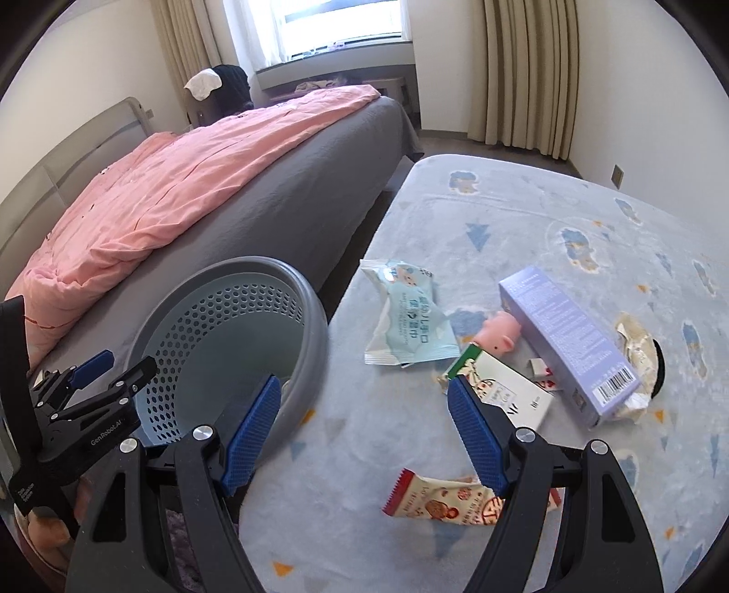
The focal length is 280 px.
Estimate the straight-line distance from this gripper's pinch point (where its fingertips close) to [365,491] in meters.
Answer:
0.10

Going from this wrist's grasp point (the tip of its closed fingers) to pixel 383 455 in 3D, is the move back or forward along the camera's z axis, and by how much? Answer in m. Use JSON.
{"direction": "forward", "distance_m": 0.054}

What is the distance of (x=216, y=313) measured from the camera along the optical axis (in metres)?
0.37

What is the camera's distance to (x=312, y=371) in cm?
21.8

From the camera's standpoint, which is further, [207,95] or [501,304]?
[207,95]

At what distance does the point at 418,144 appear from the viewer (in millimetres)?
996

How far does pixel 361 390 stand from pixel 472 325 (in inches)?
4.52

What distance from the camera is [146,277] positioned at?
1.095 feet

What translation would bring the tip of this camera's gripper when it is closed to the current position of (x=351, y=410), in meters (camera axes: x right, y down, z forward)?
(-0.012, 0.046, 0.080)

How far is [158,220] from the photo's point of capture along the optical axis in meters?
0.36

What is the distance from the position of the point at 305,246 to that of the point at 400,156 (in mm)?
682

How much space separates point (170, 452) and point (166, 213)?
473 millimetres

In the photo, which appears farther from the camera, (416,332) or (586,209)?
(586,209)

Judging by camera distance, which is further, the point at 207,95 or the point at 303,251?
the point at 207,95

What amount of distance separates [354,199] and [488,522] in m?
0.74

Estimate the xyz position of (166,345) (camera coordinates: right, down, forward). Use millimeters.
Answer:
(-275, 56, 314)

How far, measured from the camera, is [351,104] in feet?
2.35

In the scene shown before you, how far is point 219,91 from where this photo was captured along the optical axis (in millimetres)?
1248

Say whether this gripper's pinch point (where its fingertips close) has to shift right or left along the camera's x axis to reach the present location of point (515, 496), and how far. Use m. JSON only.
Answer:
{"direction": "right", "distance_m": 0.035}

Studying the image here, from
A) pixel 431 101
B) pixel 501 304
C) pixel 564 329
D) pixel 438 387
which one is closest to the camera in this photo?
pixel 564 329

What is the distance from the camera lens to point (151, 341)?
28.8 cm

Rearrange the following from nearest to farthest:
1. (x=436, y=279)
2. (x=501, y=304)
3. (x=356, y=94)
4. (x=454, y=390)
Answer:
(x=454, y=390), (x=501, y=304), (x=436, y=279), (x=356, y=94)

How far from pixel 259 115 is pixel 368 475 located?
3.429 feet

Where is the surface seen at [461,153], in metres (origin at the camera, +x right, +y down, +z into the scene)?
(0.597, -0.945, 1.481)

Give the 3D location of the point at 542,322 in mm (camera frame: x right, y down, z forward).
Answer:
(136, 13, 184)

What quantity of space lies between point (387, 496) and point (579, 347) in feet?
0.56

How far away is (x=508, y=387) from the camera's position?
0.566 ft
